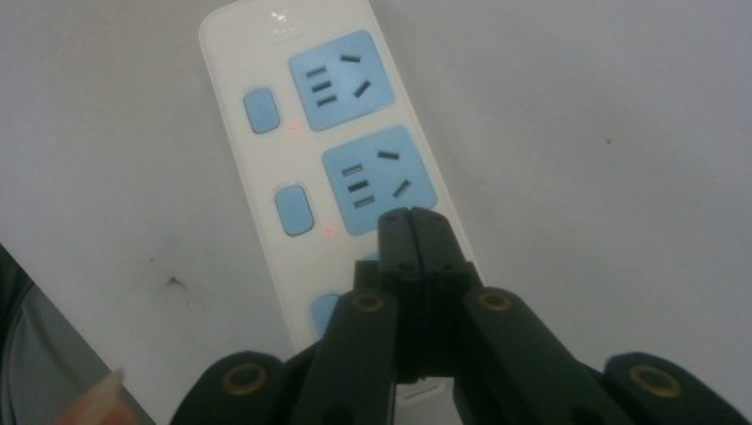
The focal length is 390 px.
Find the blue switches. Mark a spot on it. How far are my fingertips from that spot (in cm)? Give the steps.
Where the fingertips would meet: pixel (405, 234), depth ≈ 11.2 cm
Blue switches: pixel (293, 209), depth ≈ 13.9 cm
Ahead = object depth - fingertip depth = 13.9 - 11.2 = 2.7 cm
Right of the fingertips ≈ -3.8 cm
Down from the fingertips ≈ -0.7 cm
Distance = √(ahead² + right² + down²) = √(2.7² + (-3.8)² + (-0.7)²) = 4.7 cm
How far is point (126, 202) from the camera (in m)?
0.172
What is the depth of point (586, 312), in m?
0.157
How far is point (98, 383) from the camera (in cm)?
16.0
